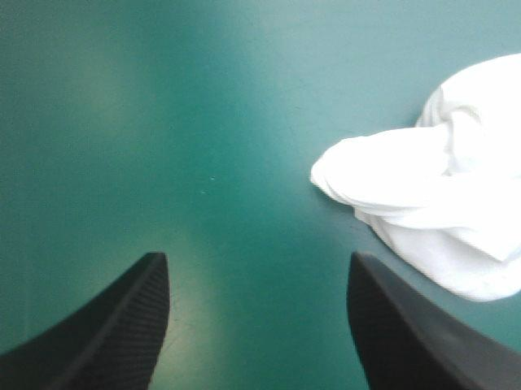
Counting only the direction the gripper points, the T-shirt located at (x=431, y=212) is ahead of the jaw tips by 6 inches.
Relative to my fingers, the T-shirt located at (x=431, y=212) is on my right.
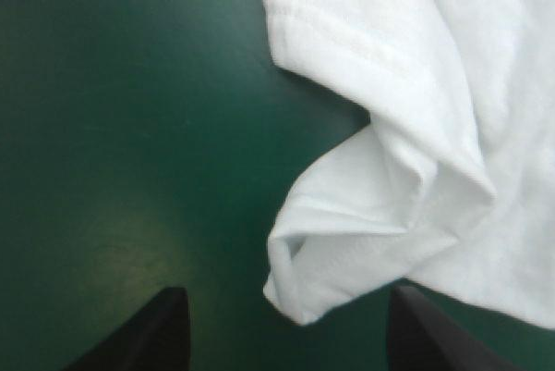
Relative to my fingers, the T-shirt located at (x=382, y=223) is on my right.
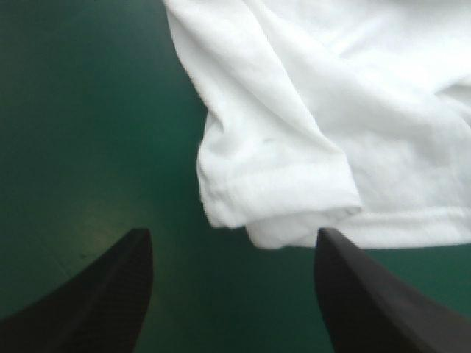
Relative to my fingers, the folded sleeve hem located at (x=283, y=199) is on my right.
